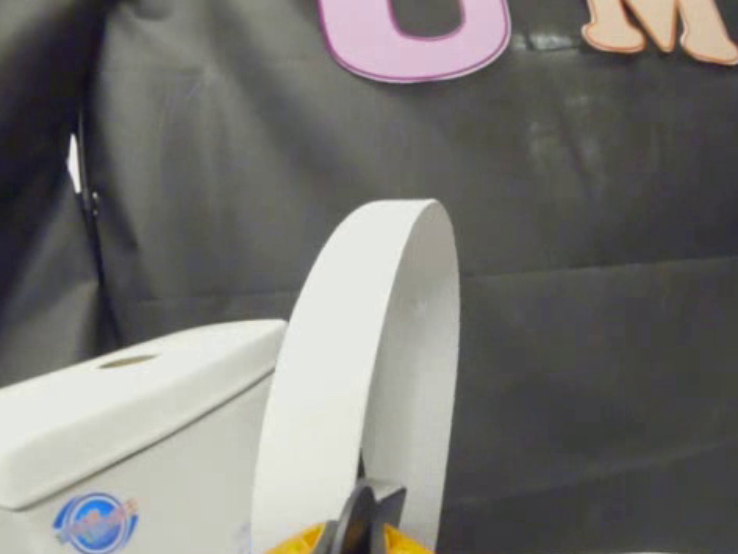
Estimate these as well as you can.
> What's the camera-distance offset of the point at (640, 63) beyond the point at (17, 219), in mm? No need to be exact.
142
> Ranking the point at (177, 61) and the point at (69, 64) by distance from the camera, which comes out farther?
point at (177, 61)
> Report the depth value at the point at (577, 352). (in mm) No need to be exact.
686
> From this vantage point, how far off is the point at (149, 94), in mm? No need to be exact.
646
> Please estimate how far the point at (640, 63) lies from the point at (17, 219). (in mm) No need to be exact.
887
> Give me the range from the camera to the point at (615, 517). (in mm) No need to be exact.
690
